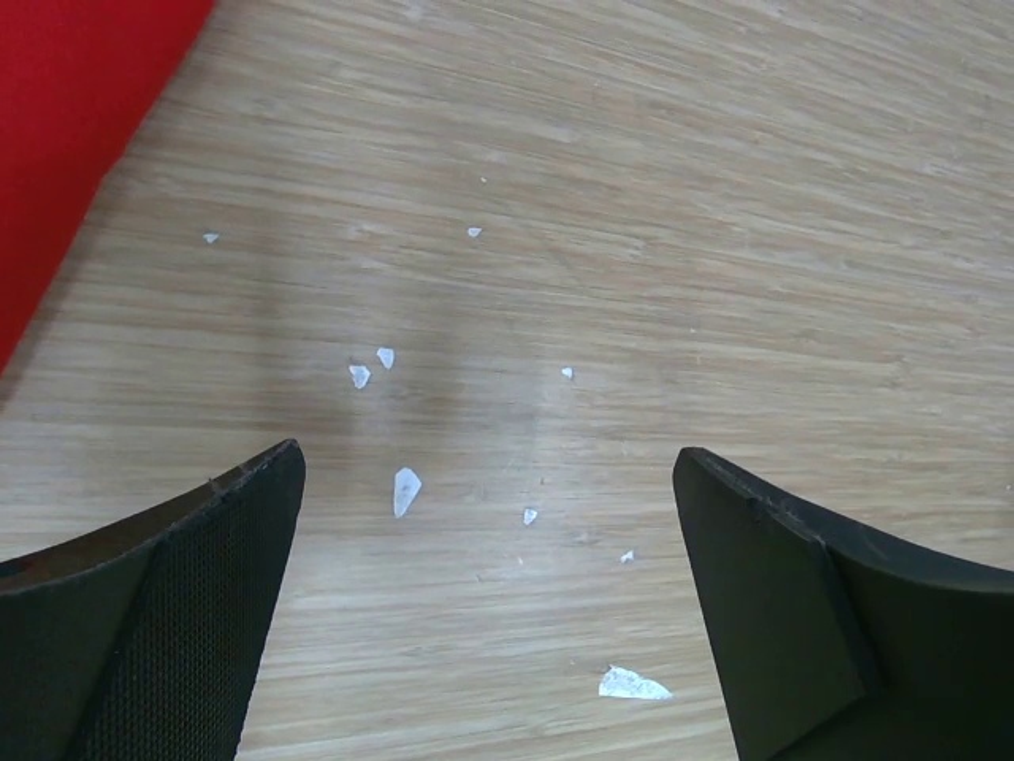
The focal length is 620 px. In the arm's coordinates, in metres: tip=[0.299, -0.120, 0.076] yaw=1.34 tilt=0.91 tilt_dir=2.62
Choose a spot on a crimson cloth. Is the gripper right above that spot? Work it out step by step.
Crimson cloth: pixel (86, 64)
Spot straight below the gripper: (428, 435)
Gap right in the image ≈ -0.093 m
Gap up in the image ≈ 0.096 m
Image right, in the arm's axes = (cos(yaw), sin(yaw)) = (cos(1.34), sin(1.34)) = (0.229, 0.973)
Image up, in the arm's axes = (-sin(yaw), cos(yaw)) = (-0.973, 0.229)
Move = gap right × image right + gap up × image up = -0.093 × (0.229, 0.973) + 0.096 × (-0.973, 0.229) = (-0.115, -0.069) m
New position = tip + move = (0.299, -0.120) + (-0.115, -0.069) = (0.184, -0.189) m
Distance to move = √((-0.115)² + (-0.069)²) = 0.134 m
Lined up (within 0.02 m)? 0.134 ≥ 0.02, so no
